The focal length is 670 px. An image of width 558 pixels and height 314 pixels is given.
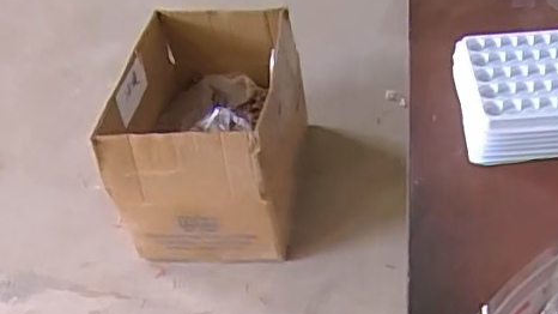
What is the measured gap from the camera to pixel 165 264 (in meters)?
1.319

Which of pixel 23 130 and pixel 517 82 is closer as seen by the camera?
pixel 517 82

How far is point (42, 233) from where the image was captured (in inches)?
55.82

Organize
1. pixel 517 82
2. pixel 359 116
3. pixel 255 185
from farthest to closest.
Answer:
1. pixel 359 116
2. pixel 255 185
3. pixel 517 82

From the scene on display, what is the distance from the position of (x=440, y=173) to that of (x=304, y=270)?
2.819ft

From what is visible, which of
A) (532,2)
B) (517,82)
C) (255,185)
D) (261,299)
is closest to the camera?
(517,82)

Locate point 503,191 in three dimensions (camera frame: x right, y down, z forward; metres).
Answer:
(0.141, 0.022, 0.411)

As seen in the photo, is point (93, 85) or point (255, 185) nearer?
point (255, 185)

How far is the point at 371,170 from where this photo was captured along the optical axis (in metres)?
1.419

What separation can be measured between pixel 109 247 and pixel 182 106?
0.316 metres

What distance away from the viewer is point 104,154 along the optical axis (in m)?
1.157

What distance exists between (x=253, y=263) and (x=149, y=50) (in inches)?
18.57

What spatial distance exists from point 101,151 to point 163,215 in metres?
0.158

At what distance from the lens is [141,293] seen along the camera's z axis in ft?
4.252

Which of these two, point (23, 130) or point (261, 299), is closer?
point (261, 299)

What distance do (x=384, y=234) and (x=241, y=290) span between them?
1.004ft

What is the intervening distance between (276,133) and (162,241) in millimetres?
281

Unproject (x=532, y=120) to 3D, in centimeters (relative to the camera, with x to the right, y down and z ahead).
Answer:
(15.6, -2.2, 39.9)

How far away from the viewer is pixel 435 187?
0.422m

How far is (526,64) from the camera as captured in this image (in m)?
0.438

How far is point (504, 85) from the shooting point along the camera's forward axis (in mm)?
423

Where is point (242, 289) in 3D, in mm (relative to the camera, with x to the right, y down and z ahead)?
(-61, 236, 1251)

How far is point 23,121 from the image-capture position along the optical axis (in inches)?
65.50
